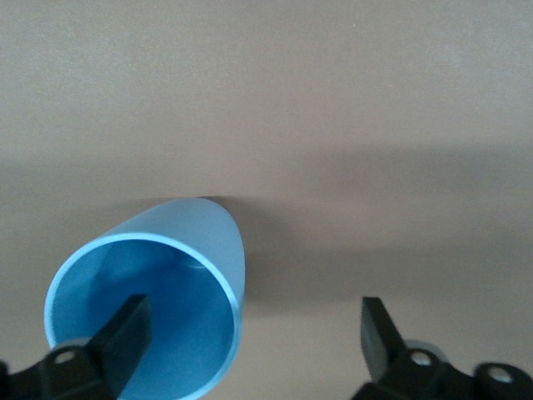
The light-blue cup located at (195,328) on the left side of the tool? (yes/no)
Yes

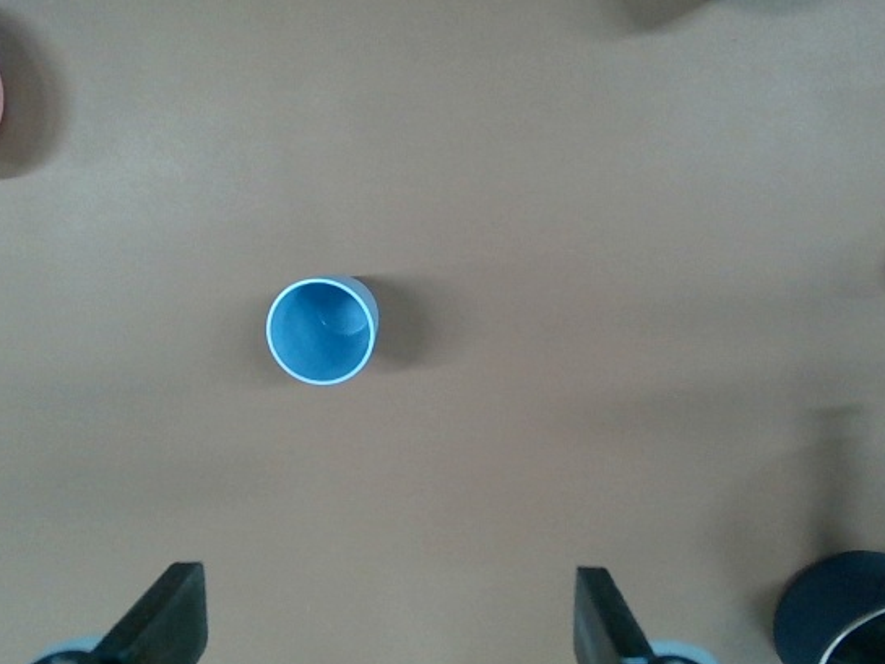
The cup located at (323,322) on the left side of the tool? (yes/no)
Yes

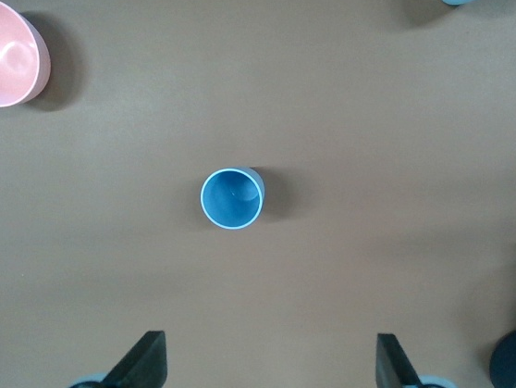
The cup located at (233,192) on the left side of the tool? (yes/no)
Yes

